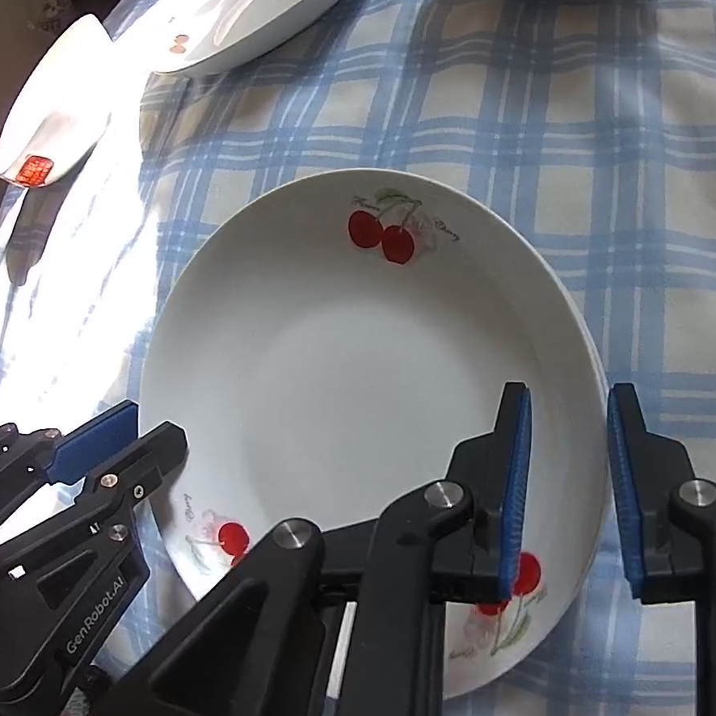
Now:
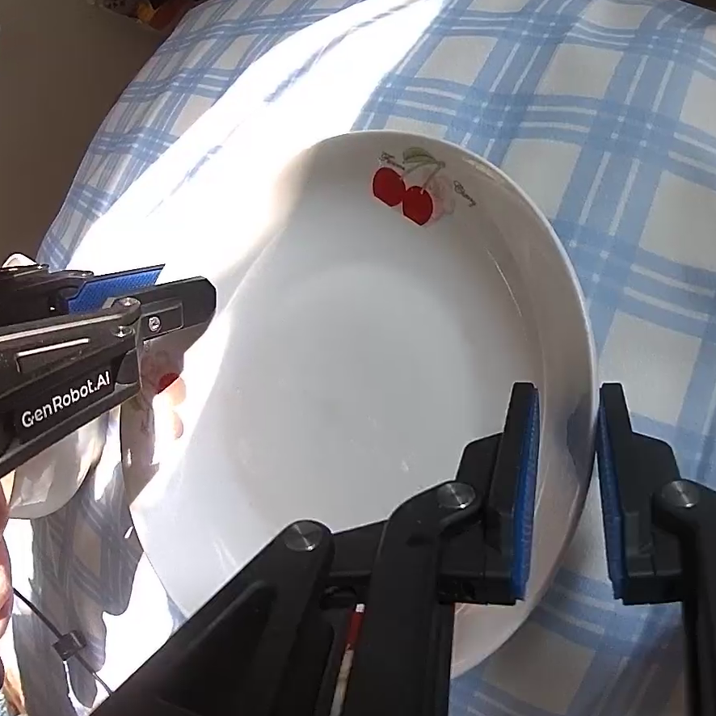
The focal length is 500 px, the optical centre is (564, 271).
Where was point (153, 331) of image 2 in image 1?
moved
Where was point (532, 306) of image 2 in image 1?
out of view
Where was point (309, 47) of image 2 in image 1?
out of view
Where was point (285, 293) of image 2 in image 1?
out of view
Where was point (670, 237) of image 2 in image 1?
out of view
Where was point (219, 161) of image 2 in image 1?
out of view
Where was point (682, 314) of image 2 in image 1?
out of view
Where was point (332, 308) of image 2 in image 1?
out of view
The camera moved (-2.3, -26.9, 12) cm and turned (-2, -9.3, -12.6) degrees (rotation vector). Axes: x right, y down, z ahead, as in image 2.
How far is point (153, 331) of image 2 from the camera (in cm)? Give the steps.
In image 1: it moved, so can't triangulate
Depth by eye ≈ 14.2 cm
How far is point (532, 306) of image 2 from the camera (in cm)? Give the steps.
In image 1: out of view, so can't triangulate
Depth by eye ≈ 14.0 cm
